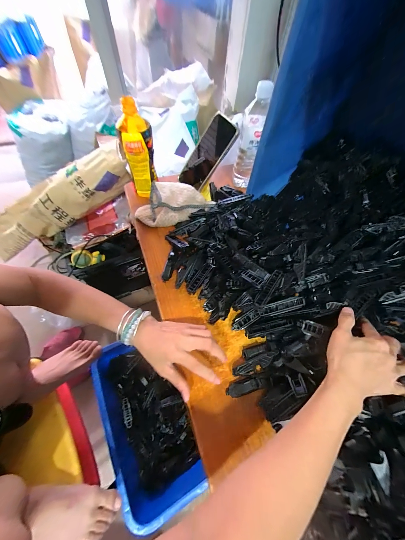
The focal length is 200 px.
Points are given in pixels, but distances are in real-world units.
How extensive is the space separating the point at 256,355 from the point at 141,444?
50.0 cm

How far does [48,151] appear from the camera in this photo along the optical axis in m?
0.981

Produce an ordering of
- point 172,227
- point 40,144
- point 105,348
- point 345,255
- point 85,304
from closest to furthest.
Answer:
point 85,304 < point 345,255 < point 172,227 < point 105,348 < point 40,144

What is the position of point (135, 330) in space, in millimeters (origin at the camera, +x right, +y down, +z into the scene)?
(-107, 97, 314)

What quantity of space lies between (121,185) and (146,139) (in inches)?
14.83

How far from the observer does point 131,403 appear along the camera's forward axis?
1.951 ft

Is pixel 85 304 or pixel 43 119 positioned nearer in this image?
pixel 85 304

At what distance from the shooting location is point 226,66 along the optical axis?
136.1cm

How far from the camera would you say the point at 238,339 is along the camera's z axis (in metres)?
0.340

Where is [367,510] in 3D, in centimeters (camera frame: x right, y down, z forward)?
(19.2, 28.0, 22.9)

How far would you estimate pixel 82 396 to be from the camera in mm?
768

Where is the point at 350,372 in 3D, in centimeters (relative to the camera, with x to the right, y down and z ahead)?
(18.0, 12.5, 23.8)

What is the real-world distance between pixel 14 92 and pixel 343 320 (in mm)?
1707

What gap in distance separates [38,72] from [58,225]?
0.966 meters

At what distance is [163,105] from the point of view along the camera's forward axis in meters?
1.051

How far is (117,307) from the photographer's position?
33.3 cm

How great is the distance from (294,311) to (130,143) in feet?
1.452

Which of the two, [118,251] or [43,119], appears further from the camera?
[43,119]

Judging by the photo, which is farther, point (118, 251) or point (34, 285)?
point (118, 251)

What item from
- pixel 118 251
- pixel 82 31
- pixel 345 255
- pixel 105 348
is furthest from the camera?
pixel 82 31

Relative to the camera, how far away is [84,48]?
4.866ft

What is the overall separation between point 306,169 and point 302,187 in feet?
0.210

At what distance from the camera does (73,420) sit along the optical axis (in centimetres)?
49.0
